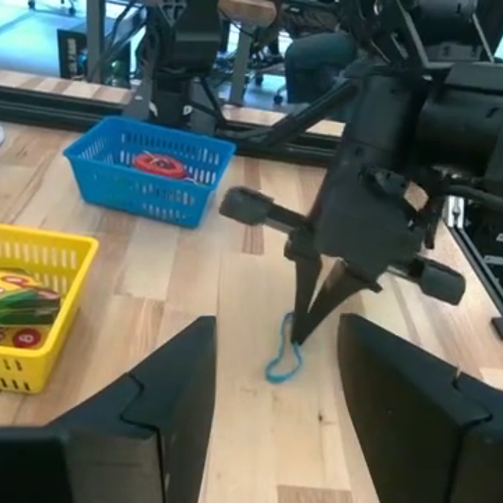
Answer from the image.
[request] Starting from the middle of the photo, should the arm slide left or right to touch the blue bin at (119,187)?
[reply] left
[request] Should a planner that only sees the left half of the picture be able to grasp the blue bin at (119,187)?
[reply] yes
